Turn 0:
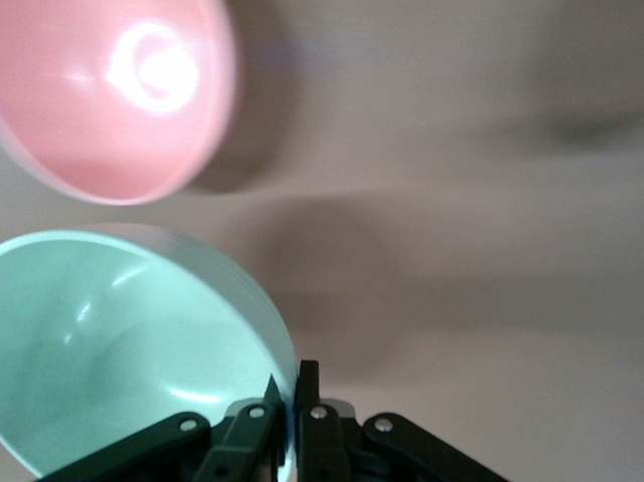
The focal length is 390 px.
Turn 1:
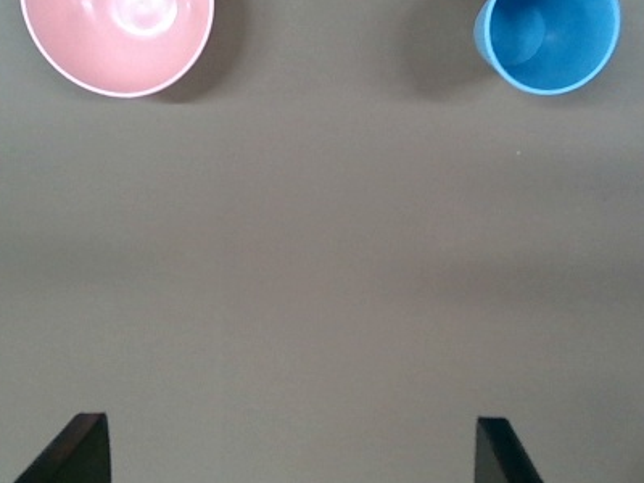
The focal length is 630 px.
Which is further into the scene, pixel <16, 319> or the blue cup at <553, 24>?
Pixel <16, 319>.
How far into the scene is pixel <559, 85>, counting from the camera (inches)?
15.6 inches.
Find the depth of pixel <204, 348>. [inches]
22.1 inches.
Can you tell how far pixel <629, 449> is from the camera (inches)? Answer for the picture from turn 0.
9.7 inches.
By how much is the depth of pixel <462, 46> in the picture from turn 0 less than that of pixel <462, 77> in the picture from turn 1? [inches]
11.5 inches.
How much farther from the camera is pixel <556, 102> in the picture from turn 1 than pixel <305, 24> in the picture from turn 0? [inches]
11.2 inches.
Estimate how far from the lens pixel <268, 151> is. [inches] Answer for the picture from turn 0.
8.9 inches.
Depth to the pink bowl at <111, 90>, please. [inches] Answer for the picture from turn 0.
8.6 inches.
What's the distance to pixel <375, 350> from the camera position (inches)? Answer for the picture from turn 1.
21.9 inches.
